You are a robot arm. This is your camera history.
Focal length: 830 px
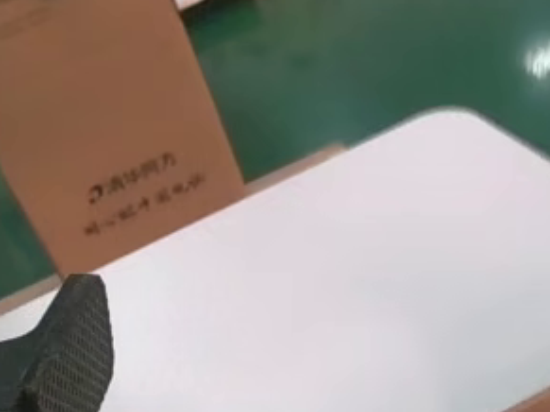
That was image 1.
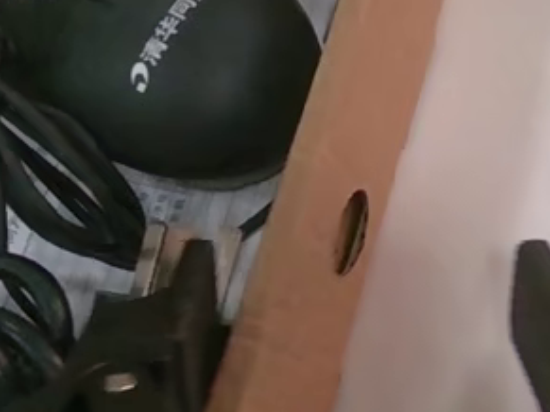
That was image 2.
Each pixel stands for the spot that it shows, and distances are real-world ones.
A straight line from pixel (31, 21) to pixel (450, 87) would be 0.1 m long.
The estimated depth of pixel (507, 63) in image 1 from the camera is 2.4 m.
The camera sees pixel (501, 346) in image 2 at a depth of 0.2 m.
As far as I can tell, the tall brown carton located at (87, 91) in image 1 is 1.6 m from the camera.
